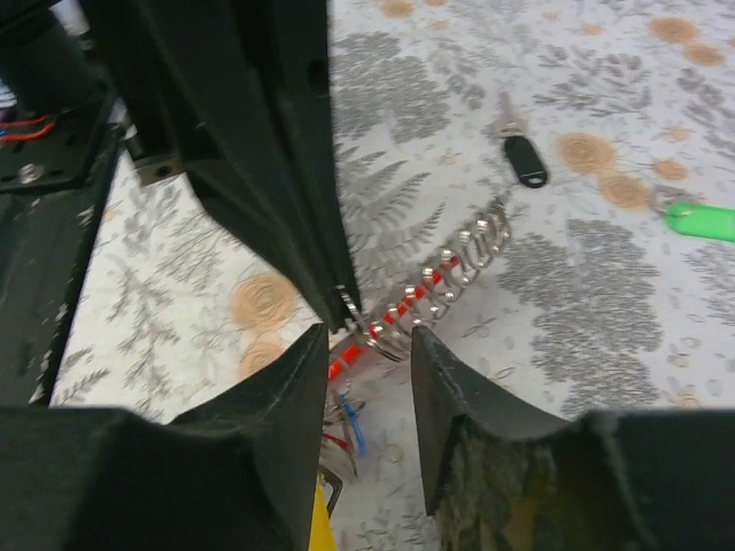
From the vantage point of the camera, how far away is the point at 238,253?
28.1 cm

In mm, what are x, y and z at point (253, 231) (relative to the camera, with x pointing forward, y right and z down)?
(171, -45, -19)

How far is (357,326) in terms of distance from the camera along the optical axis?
0.162 metres

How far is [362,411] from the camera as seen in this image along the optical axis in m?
0.224

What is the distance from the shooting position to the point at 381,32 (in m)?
0.404

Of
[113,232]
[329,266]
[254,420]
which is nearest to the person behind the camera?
[254,420]

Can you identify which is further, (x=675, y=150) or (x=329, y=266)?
(x=675, y=150)

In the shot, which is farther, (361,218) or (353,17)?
(353,17)

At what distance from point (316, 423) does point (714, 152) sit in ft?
1.087

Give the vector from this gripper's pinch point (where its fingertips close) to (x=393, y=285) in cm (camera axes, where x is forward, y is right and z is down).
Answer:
(11.2, 1.3, -1.6)

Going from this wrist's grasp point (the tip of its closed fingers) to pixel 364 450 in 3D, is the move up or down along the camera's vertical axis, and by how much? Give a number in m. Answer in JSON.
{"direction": "down", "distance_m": 0.062}

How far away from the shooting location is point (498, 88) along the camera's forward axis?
0.350 metres

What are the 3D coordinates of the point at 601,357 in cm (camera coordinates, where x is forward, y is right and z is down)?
(23.1, 11.9, 4.0)

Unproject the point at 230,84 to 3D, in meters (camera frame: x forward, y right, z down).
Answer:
(0.119, -0.038, -0.052)

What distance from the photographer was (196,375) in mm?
239

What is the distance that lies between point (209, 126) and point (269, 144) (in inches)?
0.66

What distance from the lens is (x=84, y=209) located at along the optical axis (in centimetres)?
30.8

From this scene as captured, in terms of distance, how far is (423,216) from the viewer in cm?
28.7

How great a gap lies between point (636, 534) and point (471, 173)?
292 millimetres

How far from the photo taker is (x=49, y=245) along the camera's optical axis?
29.2 centimetres

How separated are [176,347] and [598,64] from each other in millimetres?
377

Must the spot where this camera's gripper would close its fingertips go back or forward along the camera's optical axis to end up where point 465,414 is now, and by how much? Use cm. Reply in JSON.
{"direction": "back", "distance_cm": 7.4}

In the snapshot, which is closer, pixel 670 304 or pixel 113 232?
pixel 670 304

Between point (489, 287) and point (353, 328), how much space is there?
0.120 metres

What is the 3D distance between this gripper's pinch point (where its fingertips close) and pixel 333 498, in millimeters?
98

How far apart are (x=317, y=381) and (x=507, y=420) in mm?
63

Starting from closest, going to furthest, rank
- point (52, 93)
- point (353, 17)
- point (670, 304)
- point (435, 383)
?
point (435, 383) < point (670, 304) < point (52, 93) < point (353, 17)
